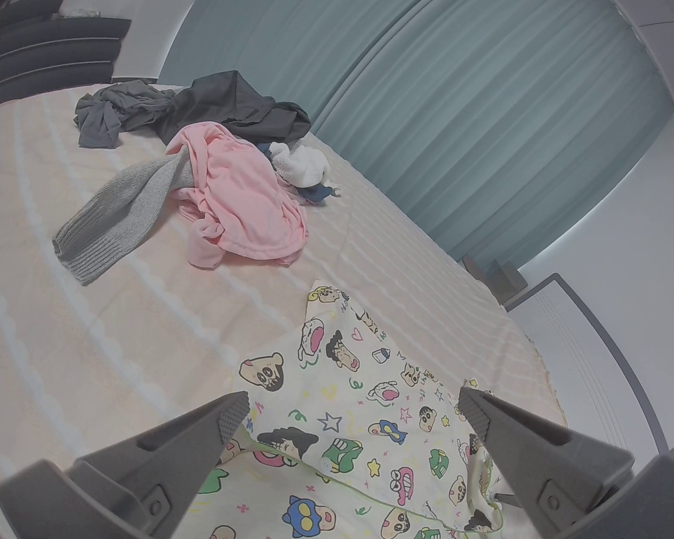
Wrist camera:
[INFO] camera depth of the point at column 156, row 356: 16 centimeters
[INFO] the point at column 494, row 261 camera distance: 148 centimeters
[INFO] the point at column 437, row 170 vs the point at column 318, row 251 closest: The point at column 318, row 251
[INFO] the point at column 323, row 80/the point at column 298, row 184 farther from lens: The point at column 323, row 80
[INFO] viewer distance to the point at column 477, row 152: 111 centimeters
